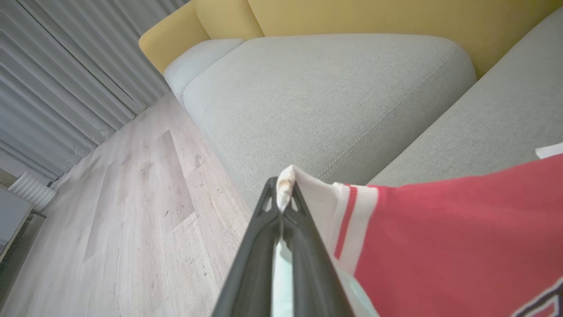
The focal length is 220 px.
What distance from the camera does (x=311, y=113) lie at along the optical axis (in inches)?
17.27

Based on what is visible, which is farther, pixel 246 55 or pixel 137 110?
pixel 137 110

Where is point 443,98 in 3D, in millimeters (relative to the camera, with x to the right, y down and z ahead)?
(311, -134, 404)

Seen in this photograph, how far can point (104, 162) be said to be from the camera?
2.114 m

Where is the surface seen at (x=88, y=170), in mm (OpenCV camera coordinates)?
(-2071, 19, 2226)

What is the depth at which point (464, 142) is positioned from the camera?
248 mm

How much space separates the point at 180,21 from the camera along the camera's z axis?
6.378 feet

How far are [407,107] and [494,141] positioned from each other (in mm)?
186

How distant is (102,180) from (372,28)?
222.4 cm

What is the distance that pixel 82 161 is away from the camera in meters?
2.576

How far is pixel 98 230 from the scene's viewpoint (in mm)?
1276

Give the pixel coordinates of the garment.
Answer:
[440, 247]

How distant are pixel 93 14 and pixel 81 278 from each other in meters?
2.718

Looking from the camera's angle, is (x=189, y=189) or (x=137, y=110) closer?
(x=189, y=189)

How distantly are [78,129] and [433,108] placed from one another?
3.524 m

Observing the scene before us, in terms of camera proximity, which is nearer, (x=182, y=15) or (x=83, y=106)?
(x=182, y=15)

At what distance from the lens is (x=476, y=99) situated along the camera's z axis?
0.290m

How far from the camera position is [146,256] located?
3.074ft
